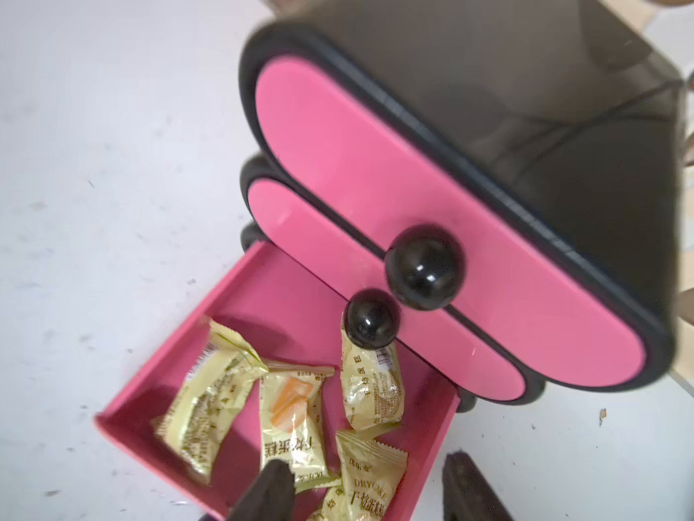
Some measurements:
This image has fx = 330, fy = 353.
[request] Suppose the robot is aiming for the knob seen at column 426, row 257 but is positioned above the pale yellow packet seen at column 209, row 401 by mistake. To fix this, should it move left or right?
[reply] Right
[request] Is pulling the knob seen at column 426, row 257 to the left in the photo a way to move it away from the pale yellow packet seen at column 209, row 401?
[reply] No
